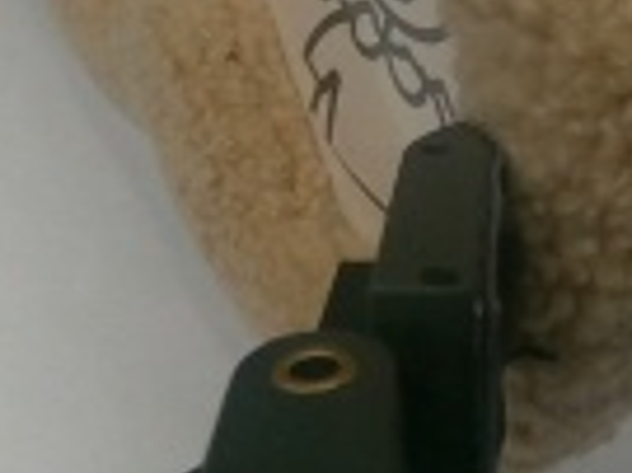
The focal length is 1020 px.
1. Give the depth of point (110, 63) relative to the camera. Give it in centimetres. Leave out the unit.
22.0
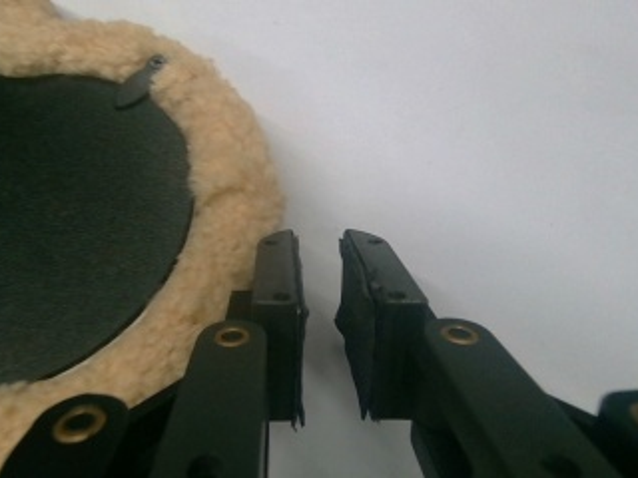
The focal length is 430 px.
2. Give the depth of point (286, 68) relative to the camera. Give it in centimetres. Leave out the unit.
16.4
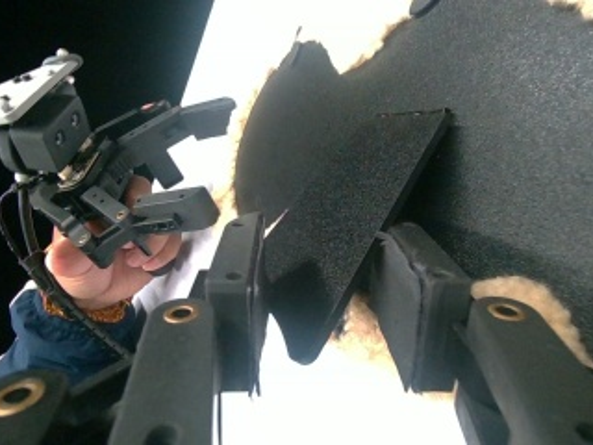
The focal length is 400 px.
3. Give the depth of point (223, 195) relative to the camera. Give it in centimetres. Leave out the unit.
28.7
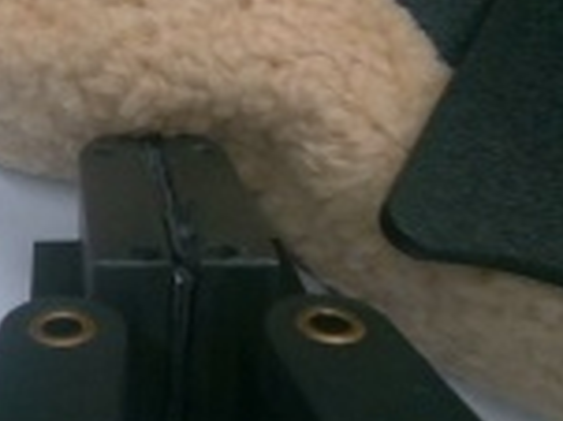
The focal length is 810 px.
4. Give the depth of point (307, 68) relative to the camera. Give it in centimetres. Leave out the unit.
9.6
